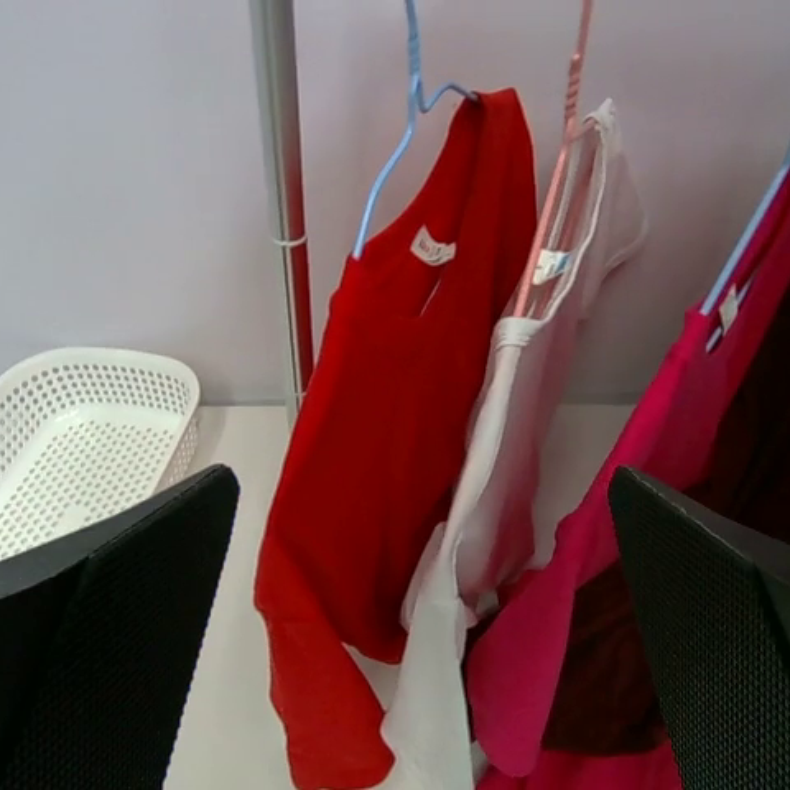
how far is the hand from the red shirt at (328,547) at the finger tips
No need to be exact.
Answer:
approx. 0.21 m
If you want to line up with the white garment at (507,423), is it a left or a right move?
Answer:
right
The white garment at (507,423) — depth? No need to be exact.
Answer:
approx. 0.31 m
